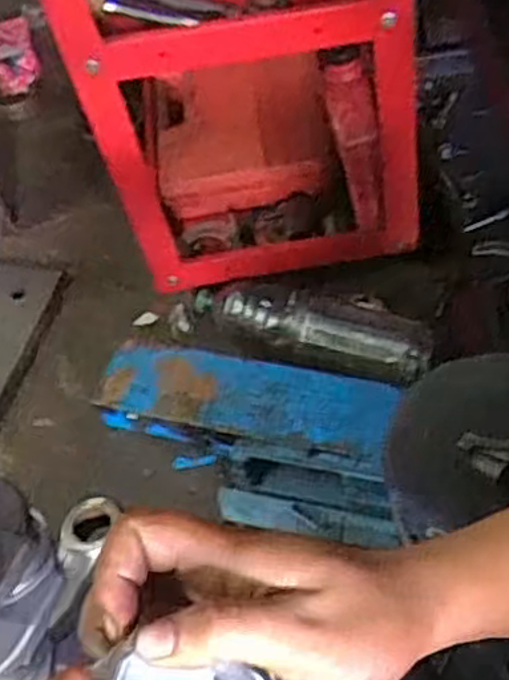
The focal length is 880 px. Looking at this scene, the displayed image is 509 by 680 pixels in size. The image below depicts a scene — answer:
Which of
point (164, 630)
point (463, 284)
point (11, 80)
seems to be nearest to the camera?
point (164, 630)

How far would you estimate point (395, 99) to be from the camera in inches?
41.54

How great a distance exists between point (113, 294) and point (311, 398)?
0.395 metres

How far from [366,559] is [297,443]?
686mm

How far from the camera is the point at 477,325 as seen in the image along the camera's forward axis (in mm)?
1065

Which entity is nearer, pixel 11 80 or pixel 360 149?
pixel 360 149

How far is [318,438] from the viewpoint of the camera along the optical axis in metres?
1.003

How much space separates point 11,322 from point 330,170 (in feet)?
1.552

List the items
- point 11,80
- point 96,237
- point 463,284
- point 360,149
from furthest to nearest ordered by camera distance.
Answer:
point 11,80 → point 96,237 → point 463,284 → point 360,149

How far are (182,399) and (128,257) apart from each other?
0.338 m

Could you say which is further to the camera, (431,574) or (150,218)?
(150,218)

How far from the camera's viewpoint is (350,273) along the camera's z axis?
3.865 ft

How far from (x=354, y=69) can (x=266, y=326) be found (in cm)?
31.1

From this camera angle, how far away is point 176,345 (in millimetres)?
1129

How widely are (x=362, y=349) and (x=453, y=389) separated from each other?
55.4 centimetres

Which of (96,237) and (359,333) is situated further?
(96,237)

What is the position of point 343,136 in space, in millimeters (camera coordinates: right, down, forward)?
(109, -240, 1095)

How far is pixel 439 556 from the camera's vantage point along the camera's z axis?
341mm

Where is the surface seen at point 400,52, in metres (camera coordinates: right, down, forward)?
(0.161, -0.307, 0.996)

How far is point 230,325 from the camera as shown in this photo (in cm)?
112.9

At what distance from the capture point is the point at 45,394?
1.163 meters

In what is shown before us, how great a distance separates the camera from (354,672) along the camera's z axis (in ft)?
0.986

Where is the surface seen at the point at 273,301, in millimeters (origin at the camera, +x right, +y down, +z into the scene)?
(25, -46, 1118)
